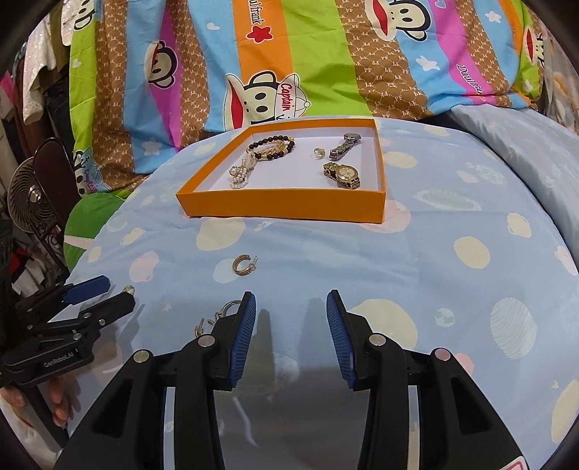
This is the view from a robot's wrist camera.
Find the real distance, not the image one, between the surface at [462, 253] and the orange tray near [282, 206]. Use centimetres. Estimated: 16 centimetres.
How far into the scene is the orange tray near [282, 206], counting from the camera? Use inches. The camera is 8 inches from the orange tray near [282, 206].
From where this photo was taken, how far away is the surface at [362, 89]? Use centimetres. Depth: 41 centimetres.
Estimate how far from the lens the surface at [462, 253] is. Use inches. The camera is 5 inches from the surface at [462, 253].
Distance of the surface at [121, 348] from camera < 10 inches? yes
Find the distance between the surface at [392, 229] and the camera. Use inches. 7 inches from the camera.
